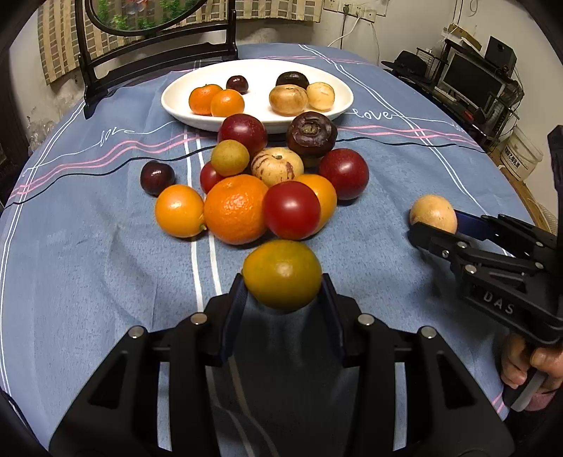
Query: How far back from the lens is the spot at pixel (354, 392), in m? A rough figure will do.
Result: About 0.09 meters from the camera.
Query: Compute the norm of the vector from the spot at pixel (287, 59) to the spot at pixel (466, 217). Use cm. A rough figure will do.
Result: approx 47 centimeters
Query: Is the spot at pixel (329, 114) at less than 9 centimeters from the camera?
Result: no
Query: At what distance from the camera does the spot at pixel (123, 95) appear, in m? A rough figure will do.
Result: Around 0.29 meters.
